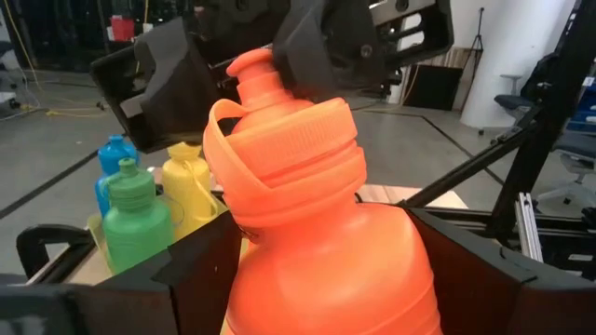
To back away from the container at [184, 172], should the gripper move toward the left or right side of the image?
right
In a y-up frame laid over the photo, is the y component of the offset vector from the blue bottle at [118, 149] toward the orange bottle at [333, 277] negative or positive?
negative
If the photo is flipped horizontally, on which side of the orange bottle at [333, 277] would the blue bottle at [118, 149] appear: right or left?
right
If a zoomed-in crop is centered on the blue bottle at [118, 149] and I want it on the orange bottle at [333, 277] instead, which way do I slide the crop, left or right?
right
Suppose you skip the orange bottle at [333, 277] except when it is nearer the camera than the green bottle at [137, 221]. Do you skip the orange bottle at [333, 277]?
no
